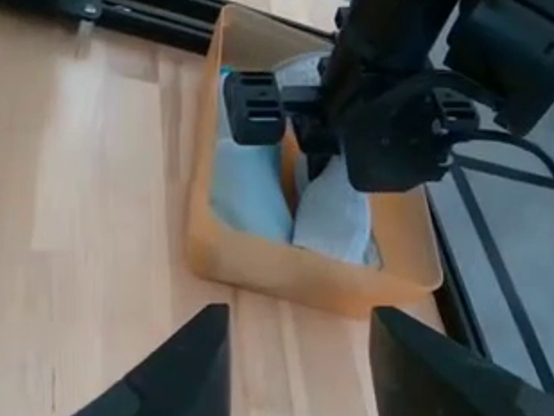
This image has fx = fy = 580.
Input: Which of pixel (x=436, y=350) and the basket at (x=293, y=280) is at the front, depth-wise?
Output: pixel (x=436, y=350)
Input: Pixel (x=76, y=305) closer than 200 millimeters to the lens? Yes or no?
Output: No
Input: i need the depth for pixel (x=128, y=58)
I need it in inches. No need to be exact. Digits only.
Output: 21
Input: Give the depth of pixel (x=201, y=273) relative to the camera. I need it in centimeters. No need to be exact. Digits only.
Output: 42
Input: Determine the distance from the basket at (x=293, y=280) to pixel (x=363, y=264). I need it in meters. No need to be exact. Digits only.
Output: 0.05
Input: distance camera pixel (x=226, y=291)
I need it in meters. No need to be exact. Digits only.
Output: 0.43
